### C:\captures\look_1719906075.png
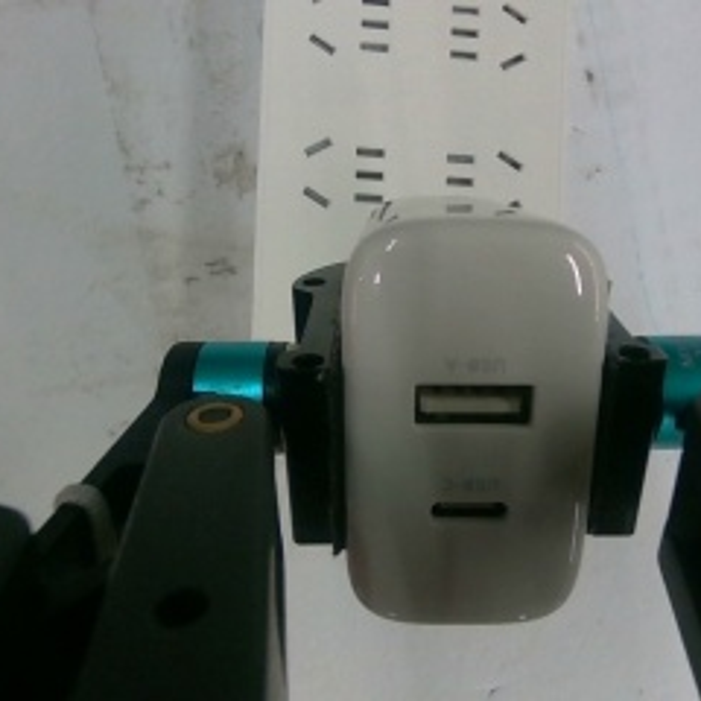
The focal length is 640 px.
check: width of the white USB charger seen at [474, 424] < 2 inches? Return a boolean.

True

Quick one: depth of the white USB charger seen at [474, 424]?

3.5 inches.

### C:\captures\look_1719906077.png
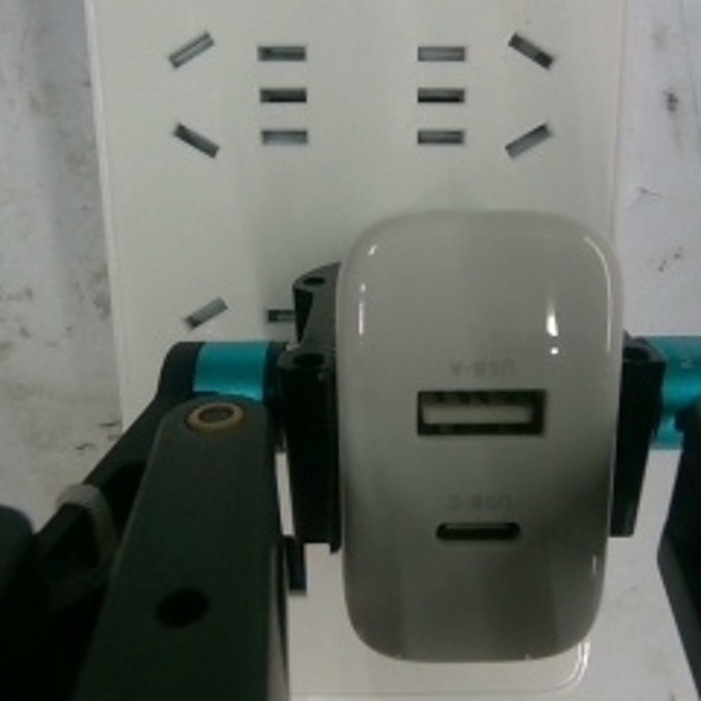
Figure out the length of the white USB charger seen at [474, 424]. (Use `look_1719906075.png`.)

It comes to about 2.4 inches.

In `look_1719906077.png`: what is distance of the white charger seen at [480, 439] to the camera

3.2 inches.

